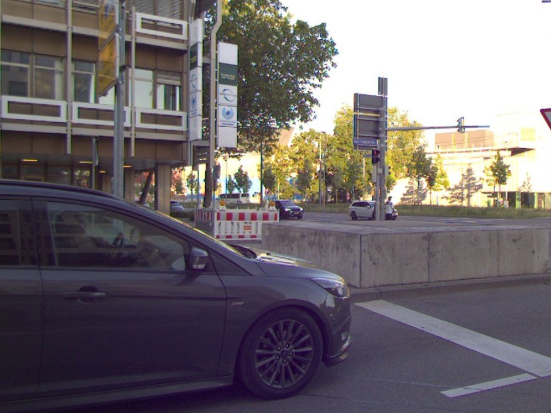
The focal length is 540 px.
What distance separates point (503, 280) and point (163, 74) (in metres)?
21.1

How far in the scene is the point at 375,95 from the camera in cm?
2771

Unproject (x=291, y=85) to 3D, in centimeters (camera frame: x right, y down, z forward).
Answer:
(109, -756, 3545)

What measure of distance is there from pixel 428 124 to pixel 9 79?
71.8 feet

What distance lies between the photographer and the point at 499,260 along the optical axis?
8607mm

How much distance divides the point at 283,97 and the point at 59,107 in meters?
16.9

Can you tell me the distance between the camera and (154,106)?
24.8 meters

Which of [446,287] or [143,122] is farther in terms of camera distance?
[143,122]

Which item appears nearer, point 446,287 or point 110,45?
point 446,287

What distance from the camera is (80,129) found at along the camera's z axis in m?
23.5

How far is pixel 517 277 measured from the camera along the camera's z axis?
838cm

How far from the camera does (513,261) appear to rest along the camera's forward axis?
8728 millimetres

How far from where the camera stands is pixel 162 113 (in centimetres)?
2604

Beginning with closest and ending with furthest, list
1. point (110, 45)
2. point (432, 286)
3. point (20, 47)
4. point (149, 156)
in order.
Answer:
1. point (432, 286)
2. point (110, 45)
3. point (20, 47)
4. point (149, 156)

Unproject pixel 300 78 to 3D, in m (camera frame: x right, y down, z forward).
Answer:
(1.92, -9.12, 40.16)

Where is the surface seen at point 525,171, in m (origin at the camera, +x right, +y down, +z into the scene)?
(35.64, -4.73, 73.82)

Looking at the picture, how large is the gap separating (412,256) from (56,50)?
67.9 ft

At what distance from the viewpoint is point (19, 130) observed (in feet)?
76.9

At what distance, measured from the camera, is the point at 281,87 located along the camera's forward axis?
3339cm

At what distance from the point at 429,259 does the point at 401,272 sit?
0.53 meters

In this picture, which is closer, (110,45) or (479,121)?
(110,45)

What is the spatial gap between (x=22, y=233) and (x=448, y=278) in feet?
20.9

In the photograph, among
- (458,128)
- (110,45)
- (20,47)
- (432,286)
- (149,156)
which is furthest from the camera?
(458,128)
